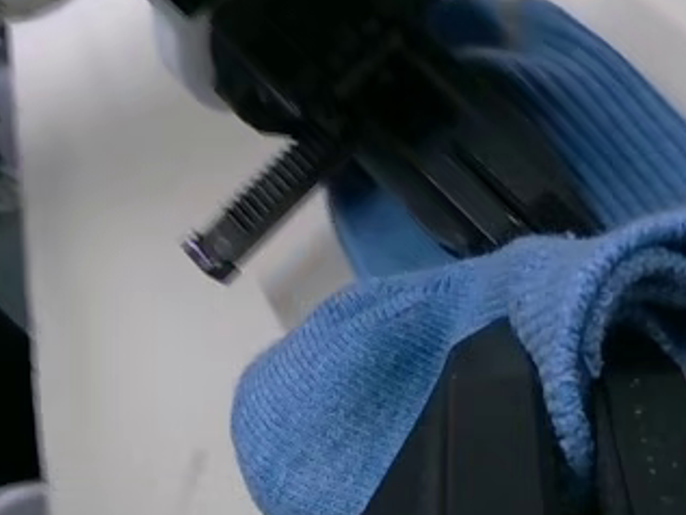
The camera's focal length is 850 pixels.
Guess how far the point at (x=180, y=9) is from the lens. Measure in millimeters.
Around 142 mm.
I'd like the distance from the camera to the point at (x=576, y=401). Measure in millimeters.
Around 70 mm.
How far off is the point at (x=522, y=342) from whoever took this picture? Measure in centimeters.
Around 8.2 cm.
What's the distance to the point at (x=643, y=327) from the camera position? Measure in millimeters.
Around 81 mm.
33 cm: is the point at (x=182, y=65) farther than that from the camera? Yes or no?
No.
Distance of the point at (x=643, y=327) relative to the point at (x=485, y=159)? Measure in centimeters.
Around 8.7 cm.
